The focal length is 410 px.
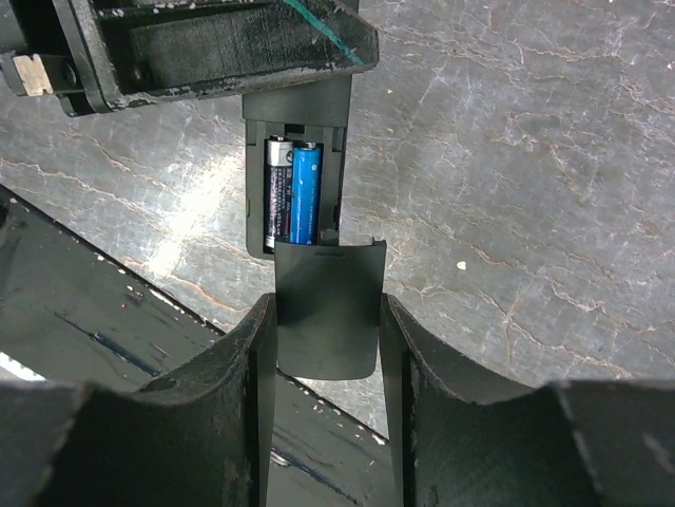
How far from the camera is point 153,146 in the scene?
0.974ft

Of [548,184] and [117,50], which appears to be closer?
[117,50]

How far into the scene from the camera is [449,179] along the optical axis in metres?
0.297

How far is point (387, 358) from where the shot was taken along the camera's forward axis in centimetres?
11.8

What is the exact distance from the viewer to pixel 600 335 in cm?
31.7

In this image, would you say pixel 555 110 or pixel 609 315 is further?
pixel 609 315

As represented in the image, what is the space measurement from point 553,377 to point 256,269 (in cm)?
24.7

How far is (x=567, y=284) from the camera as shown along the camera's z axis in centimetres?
31.0

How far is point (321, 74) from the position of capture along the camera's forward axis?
131 millimetres

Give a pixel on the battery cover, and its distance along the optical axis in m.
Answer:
(325, 333), 0.151 m

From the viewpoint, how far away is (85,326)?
32.3 centimetres

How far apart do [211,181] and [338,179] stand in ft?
0.571

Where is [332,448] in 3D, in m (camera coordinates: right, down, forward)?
(-0.002, 0.161, 0.340)

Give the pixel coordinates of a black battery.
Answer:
(278, 196)

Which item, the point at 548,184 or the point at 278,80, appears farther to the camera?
the point at 548,184

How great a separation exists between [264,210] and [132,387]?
0.252 m

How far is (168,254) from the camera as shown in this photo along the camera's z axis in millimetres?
312

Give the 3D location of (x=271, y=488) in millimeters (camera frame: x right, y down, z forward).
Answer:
(-54, 197, 345)

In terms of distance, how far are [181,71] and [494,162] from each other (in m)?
0.232

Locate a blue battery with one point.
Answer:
[305,196]
